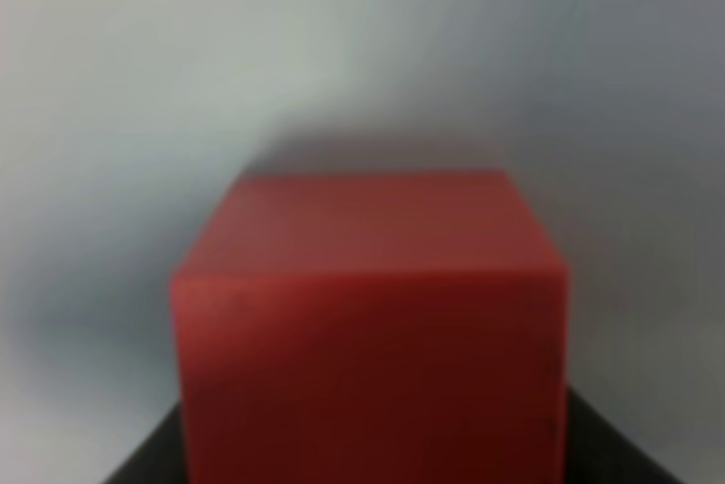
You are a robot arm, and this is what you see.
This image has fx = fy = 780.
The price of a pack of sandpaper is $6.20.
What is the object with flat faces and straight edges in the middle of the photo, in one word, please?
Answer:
Cube
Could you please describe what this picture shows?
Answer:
A blurry close-up shows a red cube in front of a plain greyish surface, with dark shapes at the bottom edges.
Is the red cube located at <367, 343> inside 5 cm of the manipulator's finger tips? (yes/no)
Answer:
Yes
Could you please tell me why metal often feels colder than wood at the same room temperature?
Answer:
Metal conducts heat away from your skin faster than wood does.
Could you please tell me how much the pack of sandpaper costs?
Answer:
It costs $6.20.
